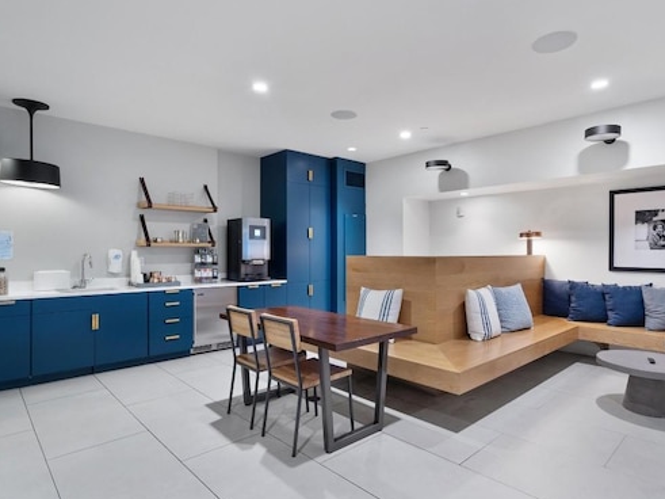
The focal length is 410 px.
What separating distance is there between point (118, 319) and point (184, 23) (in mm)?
3148

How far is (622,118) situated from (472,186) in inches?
69.1

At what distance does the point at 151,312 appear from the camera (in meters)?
4.75

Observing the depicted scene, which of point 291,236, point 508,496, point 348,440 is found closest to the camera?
point 508,496

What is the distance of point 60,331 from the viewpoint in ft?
13.7

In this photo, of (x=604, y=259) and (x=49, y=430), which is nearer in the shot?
(x=49, y=430)

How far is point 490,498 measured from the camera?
2.17 m

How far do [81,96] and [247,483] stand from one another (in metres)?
3.81

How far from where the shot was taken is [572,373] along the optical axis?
4311 mm

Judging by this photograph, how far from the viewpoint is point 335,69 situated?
3444 millimetres

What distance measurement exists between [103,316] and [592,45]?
16.7 ft

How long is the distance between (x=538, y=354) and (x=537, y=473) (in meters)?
1.63

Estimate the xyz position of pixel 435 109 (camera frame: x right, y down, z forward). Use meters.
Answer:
(1.09, -1.48, 4.33)

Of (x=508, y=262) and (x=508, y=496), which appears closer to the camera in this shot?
(x=508, y=496)

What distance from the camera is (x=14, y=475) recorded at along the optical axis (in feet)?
8.09

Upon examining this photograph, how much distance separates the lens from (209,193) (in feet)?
19.1

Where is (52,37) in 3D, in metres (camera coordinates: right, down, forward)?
(-1.98, -1.50, 2.96)

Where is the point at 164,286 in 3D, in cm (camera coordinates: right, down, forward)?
(-200, 45, 495)

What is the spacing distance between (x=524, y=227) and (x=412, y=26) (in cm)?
374

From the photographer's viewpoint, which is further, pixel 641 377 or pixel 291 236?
pixel 291 236

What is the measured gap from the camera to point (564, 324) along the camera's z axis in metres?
4.61

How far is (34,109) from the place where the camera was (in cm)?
427

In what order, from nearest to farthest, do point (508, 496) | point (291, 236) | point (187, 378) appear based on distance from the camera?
1. point (508, 496)
2. point (187, 378)
3. point (291, 236)
